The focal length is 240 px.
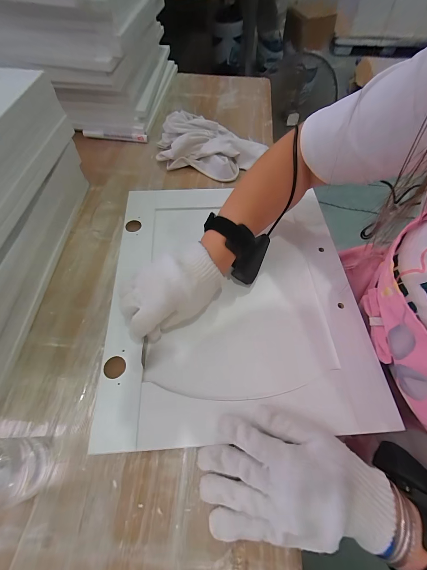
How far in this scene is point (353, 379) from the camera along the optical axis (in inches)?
11.29

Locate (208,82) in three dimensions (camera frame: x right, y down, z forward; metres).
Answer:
(-0.012, -0.551, 0.658)

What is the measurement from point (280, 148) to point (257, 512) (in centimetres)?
39.5

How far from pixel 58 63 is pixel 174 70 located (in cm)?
37.1

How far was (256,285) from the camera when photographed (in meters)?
0.348

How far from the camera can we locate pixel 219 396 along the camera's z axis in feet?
0.904

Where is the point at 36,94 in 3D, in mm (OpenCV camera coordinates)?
(-224, -241, 305)

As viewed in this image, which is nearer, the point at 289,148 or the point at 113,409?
the point at 113,409

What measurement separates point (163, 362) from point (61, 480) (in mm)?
146

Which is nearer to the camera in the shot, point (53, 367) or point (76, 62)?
point (53, 367)

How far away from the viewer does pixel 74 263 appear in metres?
0.378

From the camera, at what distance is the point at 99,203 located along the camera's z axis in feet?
1.476

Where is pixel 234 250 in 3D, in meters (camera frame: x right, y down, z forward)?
(0.026, -0.043, 0.299)

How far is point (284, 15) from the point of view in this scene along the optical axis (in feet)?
6.049

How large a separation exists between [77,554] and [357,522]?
24.8 cm

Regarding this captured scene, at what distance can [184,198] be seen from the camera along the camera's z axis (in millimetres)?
428

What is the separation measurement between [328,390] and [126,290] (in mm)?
262

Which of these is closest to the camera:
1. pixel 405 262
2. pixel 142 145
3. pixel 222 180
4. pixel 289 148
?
pixel 405 262

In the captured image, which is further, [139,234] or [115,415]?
[139,234]

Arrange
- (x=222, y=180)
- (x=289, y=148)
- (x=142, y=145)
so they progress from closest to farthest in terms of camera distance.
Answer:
(x=289, y=148)
(x=222, y=180)
(x=142, y=145)

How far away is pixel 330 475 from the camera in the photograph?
0.678 feet

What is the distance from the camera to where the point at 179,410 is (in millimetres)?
264

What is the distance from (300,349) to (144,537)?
0.807 ft
